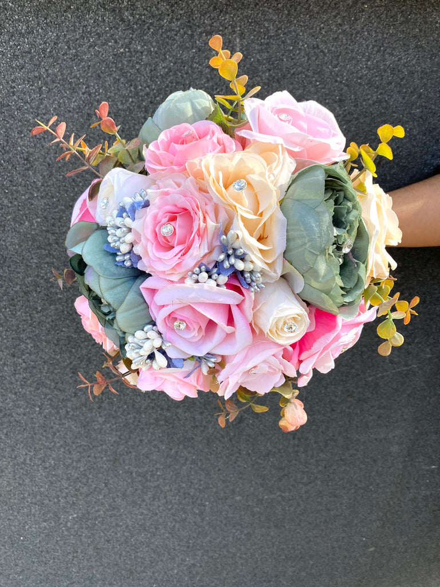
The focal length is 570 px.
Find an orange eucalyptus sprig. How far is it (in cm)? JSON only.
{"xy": [98, 150], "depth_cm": 47.6}
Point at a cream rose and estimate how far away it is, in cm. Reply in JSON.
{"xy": [250, 206], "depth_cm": 40.7}
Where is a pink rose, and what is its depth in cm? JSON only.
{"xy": [200, 316], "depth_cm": 41.4}
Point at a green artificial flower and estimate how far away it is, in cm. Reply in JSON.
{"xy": [326, 238], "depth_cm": 40.7}
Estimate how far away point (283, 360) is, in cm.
44.4
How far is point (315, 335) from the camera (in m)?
0.459
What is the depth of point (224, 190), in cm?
40.0
